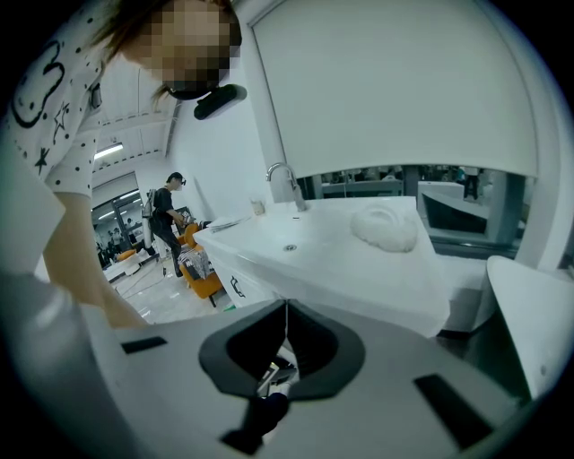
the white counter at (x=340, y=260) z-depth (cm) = 29.5
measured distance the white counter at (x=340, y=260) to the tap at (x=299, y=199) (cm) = 40.1
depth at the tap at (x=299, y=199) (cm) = 62.4
